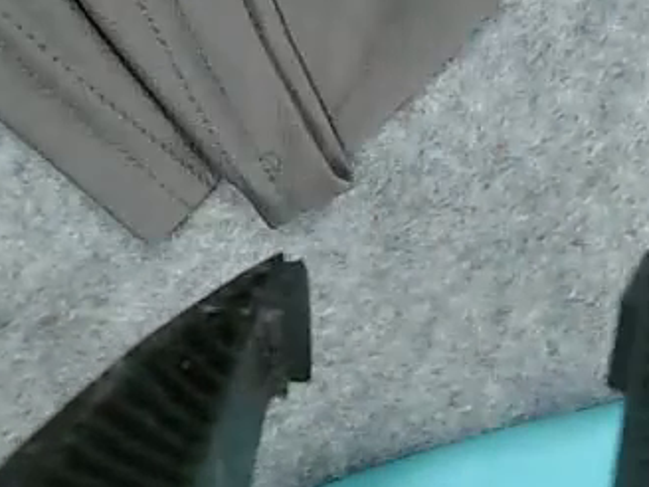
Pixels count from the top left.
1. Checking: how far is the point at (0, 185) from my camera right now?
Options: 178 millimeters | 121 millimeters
178 millimeters
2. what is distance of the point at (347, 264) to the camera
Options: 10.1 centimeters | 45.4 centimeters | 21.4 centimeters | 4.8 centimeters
21.4 centimeters
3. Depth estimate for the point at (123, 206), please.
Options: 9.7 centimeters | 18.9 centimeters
18.9 centimeters
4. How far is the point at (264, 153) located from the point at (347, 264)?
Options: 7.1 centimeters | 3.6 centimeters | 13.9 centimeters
3.6 centimeters
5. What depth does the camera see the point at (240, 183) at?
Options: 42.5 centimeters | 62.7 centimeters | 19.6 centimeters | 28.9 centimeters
19.6 centimeters
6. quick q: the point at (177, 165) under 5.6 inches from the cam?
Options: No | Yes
No
